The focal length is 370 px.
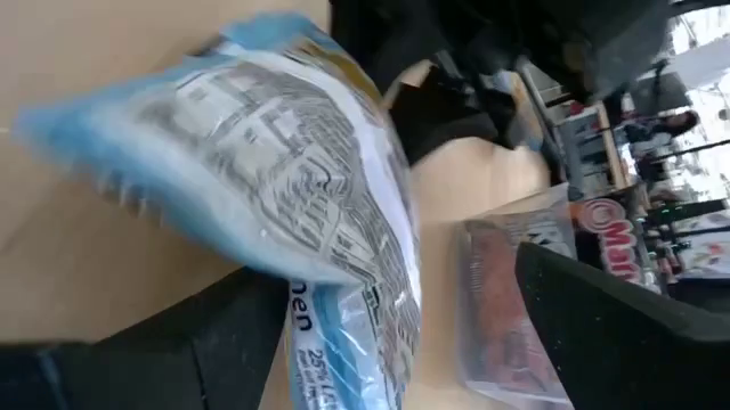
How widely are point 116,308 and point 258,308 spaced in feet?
0.17

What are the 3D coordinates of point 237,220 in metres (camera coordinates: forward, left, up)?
(0.078, 0.027, -0.003)

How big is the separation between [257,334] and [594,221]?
8.07 inches

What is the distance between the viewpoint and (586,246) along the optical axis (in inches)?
8.26

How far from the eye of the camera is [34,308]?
91 mm

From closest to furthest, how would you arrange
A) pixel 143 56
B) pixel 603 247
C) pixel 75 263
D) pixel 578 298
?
pixel 578 298
pixel 75 263
pixel 143 56
pixel 603 247

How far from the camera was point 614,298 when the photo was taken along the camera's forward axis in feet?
0.23

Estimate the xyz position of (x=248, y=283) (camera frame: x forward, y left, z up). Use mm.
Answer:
(80, 26, -17)

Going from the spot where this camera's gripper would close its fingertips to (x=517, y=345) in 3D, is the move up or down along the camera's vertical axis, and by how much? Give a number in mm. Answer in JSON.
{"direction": "down", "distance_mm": 63}

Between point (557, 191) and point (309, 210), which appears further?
point (557, 191)

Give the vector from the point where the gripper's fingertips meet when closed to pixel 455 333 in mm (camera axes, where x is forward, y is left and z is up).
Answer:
(143, -50, -69)

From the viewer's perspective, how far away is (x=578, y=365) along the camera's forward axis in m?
0.08

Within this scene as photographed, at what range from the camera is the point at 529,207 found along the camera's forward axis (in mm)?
244

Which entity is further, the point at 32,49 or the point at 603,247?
the point at 603,247

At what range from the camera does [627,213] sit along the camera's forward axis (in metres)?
0.21

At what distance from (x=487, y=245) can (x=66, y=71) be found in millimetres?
234

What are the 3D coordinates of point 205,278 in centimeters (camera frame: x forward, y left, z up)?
(12.7, 5.6, -2.5)

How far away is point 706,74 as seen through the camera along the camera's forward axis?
7.176 feet

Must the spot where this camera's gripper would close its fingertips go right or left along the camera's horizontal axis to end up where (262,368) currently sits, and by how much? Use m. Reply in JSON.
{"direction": "left", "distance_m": 0.035}

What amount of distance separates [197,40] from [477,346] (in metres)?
0.23

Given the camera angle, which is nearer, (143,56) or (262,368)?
(262,368)

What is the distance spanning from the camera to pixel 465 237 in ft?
0.89

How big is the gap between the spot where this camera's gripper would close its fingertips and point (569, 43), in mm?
109

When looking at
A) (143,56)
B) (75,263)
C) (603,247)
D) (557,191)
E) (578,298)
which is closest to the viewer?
(578,298)

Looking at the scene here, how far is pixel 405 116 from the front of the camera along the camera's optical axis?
197 millimetres

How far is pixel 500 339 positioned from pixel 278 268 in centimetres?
18.5

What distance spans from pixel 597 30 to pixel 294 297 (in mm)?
136
